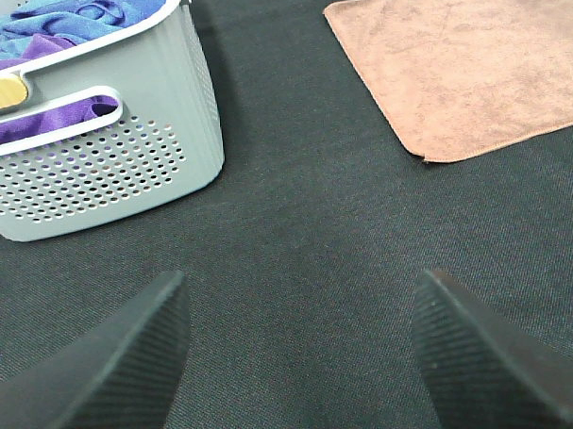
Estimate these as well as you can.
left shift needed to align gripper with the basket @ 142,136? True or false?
True
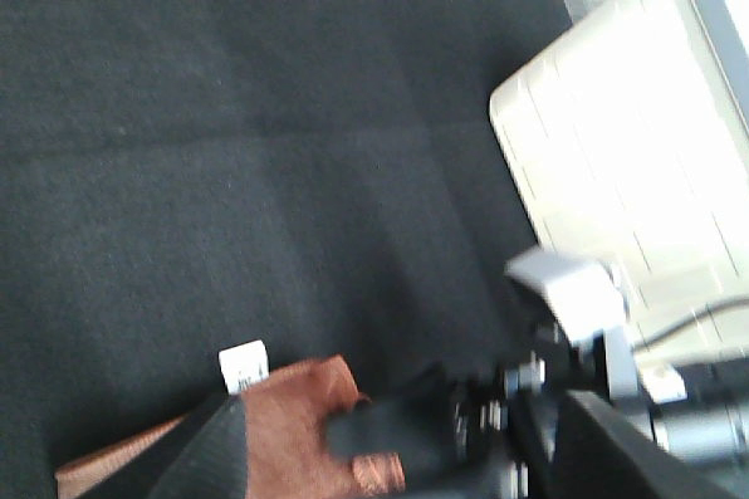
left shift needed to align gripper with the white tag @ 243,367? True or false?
True
